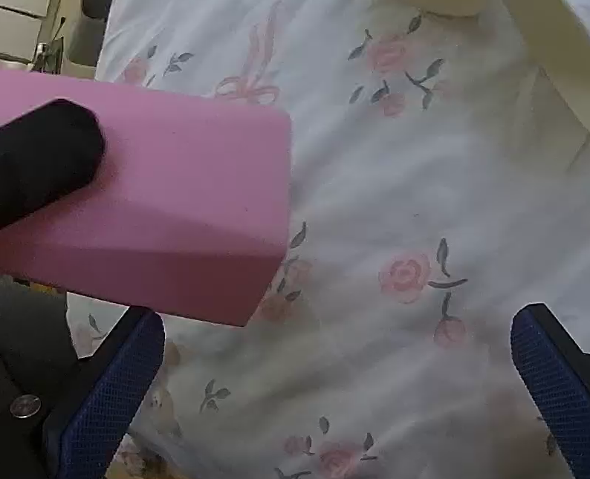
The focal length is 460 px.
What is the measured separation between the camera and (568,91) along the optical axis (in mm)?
130

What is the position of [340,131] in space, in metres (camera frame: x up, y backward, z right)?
(0.048, -0.198, 0.020)

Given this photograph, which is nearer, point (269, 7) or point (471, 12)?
point (471, 12)

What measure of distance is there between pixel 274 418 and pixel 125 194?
5.52 inches

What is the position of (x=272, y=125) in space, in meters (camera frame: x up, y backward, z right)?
(0.028, -0.110, -0.006)

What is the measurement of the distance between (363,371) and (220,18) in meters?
0.216

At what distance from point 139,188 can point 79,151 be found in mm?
15

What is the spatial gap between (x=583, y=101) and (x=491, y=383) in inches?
3.94

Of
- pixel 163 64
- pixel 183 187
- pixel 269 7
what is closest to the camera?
pixel 183 187

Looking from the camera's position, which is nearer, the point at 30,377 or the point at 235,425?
the point at 235,425

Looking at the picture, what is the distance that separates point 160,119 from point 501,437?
13.8cm

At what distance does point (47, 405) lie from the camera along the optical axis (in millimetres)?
78

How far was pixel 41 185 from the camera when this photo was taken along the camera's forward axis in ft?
0.264

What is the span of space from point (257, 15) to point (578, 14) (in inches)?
7.76

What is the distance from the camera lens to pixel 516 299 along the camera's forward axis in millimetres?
143

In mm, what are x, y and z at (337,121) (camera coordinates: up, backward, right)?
(52, -199, 19)

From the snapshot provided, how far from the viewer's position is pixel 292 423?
190mm

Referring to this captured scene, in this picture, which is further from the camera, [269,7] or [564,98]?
[269,7]

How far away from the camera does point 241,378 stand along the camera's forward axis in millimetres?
213

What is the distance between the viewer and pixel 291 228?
0.685 ft

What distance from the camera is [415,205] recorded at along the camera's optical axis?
173 mm

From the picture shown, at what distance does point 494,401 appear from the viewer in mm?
136

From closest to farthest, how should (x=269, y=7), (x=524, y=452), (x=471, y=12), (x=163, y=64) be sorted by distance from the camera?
(x=524, y=452) < (x=471, y=12) < (x=269, y=7) < (x=163, y=64)
